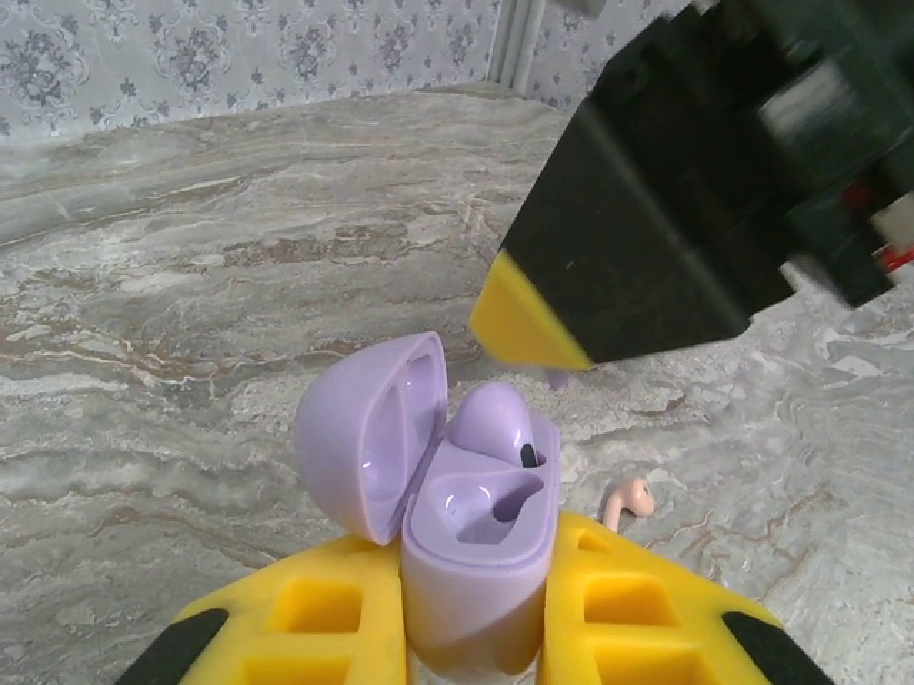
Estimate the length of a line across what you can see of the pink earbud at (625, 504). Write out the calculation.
True size ≈ 2.2 cm
Edge pixels: (604, 514), (650, 493)
Size in pixels = √((650 − 604)² + (514 − 493)²) = 51 px
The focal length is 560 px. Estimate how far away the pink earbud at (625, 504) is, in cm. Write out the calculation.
Depth = focal length × true size ÷ size in pixels = 560 × 2.2 ÷ 51 = 24.2 cm
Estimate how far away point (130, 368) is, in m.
0.246
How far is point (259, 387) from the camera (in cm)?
25.1
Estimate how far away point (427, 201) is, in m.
0.422
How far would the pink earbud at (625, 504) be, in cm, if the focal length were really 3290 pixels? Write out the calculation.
Depth = focal length × true size ÷ size in pixels = 3290 × 2.2 ÷ 51 = 141.9 cm
